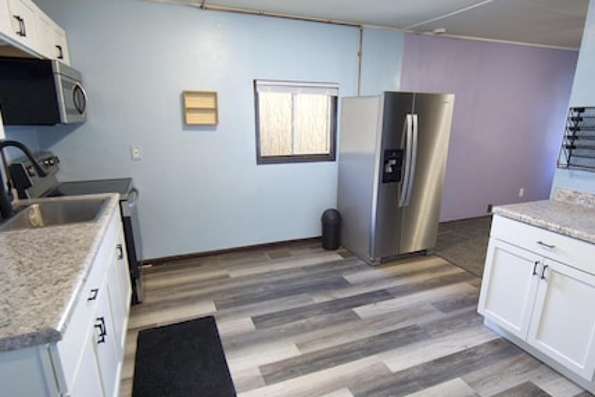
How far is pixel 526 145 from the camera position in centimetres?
507

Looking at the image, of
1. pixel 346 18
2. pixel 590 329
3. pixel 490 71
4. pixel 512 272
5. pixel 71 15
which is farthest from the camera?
pixel 490 71

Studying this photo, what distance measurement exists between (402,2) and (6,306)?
3.43 meters

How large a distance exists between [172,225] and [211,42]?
1812mm

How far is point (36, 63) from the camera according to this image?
2.37m

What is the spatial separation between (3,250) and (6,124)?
1.20 m

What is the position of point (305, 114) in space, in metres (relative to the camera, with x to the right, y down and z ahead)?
(0.11, -0.93, 4.03)

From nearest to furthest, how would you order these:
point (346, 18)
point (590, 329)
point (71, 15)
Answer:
point (590, 329) < point (71, 15) < point (346, 18)

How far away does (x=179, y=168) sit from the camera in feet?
11.6

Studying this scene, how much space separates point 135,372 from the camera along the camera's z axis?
2.14 meters

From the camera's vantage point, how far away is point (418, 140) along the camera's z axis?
350 centimetres

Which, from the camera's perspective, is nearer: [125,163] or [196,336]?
[196,336]

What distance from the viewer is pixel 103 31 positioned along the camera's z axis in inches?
123

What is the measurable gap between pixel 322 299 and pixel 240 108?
2.04 m

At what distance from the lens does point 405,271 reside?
11.5ft

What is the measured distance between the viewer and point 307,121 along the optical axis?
405 cm

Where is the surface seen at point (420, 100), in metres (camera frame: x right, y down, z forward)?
(1.21, -0.94, 3.42)

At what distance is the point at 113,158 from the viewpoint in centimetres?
331

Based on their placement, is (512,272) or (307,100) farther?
(307,100)

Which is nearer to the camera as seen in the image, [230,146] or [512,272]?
[512,272]

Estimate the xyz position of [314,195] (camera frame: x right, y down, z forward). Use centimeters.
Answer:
(21, -3, 412)

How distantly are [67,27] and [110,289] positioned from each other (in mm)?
2329

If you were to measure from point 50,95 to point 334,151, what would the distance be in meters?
2.66
